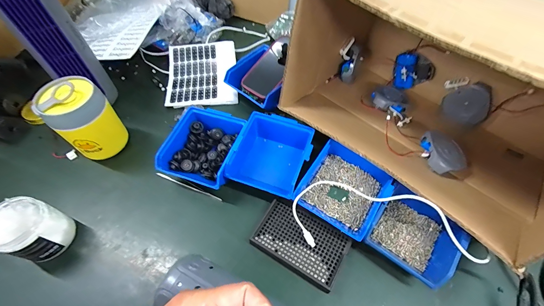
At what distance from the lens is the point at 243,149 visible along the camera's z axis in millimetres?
514

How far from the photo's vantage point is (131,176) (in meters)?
0.505

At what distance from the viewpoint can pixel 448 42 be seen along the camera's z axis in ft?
0.876

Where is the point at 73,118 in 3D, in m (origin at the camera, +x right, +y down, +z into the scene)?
(-0.310, -0.054, 0.415)

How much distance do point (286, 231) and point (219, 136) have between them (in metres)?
0.217

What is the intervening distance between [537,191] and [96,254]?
71.0 centimetres

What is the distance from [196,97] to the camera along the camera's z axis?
59.6cm

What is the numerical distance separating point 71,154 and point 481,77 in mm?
797

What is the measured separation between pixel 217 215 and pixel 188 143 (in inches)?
5.66

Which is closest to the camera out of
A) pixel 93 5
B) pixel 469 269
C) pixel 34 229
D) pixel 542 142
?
pixel 34 229

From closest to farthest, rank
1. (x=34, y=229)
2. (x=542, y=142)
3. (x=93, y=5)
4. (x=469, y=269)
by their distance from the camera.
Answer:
1. (x=34, y=229)
2. (x=469, y=269)
3. (x=542, y=142)
4. (x=93, y=5)

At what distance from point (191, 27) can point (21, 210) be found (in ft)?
1.713

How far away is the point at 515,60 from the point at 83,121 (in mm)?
558

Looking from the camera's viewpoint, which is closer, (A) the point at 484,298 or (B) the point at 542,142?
(A) the point at 484,298

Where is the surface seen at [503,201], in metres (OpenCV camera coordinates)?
(0.351, 0.073, 0.403)

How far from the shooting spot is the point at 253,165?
0.499 meters

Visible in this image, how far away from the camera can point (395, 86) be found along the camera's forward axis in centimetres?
58.7

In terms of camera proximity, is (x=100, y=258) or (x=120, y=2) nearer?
(x=100, y=258)

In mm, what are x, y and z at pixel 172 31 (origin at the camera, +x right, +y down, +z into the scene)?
(-246, -299, 656)

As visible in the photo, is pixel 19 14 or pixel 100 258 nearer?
pixel 100 258

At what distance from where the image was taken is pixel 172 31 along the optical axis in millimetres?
655

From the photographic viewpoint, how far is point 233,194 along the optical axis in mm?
465

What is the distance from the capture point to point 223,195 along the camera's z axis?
0.462m
